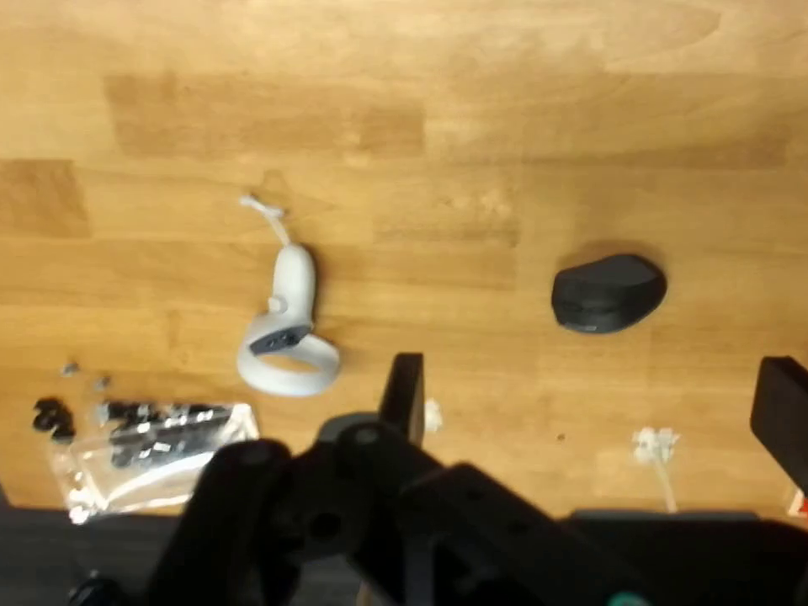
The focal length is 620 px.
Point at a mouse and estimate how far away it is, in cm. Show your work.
Location: (608, 293)
Edge pixels: (553, 311), (667, 278)
Span in pixels = sqrt((667 - 553)**2 + (311 - 278)**2) = 119 px
True span ~ 10.6 cm
Distance from the camera = focal length * true span / span in pixels = 620 * 10.6 / 119 = 55.2 cm
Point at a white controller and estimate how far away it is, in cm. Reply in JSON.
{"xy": [293, 295], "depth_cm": 58.0}
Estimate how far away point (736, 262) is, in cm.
55.8
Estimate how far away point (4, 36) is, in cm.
51.6
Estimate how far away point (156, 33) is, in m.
0.505
